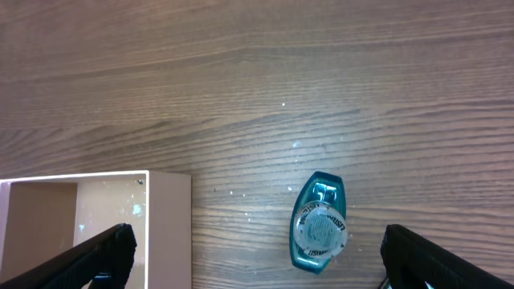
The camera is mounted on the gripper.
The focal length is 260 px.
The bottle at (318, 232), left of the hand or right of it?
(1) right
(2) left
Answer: (1) right
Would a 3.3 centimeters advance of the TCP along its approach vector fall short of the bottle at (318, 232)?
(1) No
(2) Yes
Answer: (2) Yes
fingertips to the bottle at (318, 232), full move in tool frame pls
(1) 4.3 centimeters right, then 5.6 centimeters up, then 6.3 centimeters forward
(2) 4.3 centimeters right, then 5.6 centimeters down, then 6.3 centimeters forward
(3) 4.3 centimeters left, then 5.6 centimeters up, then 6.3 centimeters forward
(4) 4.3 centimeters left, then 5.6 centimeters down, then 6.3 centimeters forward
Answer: (2) 4.3 centimeters right, then 5.6 centimeters down, then 6.3 centimeters forward
